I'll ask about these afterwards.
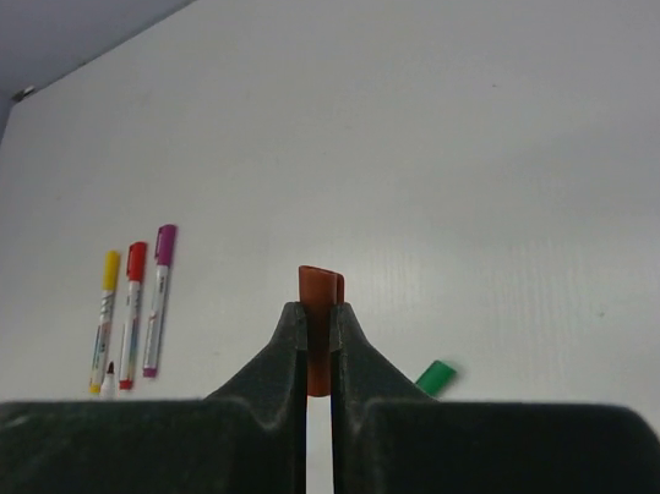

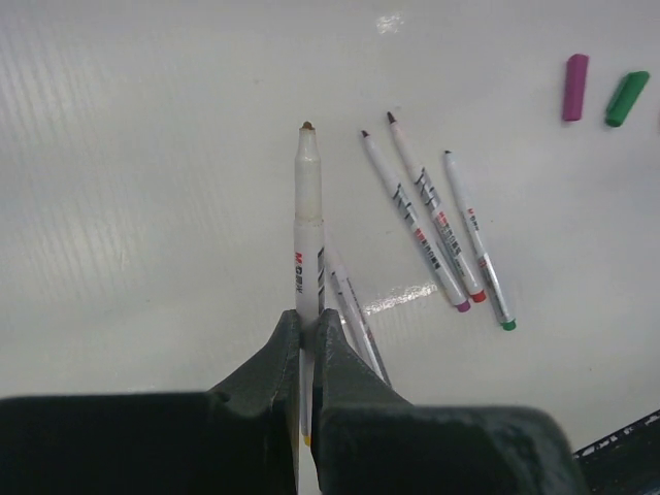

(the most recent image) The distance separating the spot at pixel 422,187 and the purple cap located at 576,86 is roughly 133 mm.
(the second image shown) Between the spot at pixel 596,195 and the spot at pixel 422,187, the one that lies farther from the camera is the spot at pixel 596,195.
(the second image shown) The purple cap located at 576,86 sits 266 mm from the camera.
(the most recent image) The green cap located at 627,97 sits 279 mm from the camera.
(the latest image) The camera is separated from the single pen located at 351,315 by 239 mm.
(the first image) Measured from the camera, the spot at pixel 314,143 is 393 mm away.
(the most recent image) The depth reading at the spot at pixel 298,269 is 133 mm.
